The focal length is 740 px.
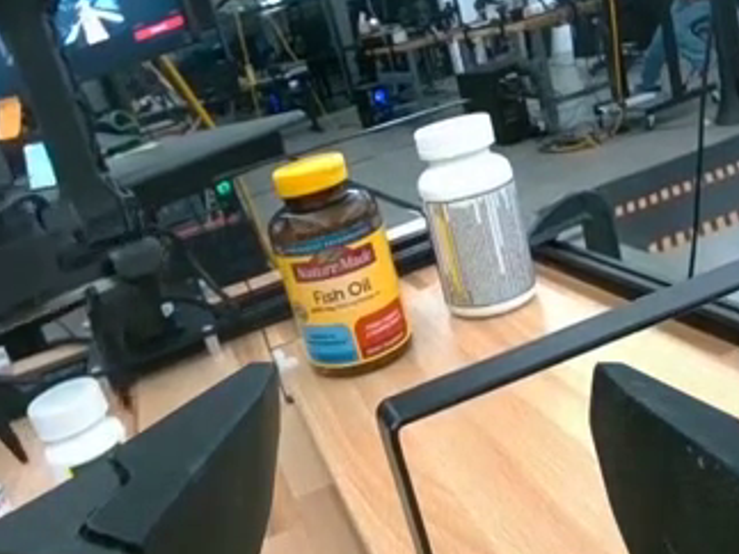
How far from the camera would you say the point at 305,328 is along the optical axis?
48.8cm

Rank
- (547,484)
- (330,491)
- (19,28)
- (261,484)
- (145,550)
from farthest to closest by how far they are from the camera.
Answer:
(19,28) > (330,491) > (547,484) > (261,484) > (145,550)

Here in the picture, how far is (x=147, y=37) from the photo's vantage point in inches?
42.16

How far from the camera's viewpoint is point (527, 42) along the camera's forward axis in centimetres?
424.2

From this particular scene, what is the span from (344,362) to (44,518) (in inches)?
16.66

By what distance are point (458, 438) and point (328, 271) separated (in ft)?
0.440

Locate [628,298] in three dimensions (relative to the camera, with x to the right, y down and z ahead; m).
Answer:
(0.199, 0.016, 0.567)

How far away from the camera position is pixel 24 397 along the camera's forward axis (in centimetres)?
70.4

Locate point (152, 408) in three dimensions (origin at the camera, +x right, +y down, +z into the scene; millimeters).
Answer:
(-185, 112, 636)

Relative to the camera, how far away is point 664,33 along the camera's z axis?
382.6 cm

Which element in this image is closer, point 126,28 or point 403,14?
point 126,28

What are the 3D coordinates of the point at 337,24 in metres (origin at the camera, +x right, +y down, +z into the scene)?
(-0.201, -1.602, 4.654)

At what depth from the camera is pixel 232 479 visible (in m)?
0.081

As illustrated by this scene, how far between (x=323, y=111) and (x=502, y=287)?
4410 millimetres

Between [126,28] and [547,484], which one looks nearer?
[547,484]

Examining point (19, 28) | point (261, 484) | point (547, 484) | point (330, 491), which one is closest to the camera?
point (261, 484)

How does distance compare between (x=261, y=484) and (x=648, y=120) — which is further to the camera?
(x=648, y=120)

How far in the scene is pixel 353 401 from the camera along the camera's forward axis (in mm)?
455

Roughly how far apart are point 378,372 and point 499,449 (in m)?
0.128

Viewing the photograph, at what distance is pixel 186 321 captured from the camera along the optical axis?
0.737 meters

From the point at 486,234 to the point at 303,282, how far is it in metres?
0.126

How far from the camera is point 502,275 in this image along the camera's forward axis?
0.504 meters

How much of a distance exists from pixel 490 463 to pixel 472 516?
0.038m
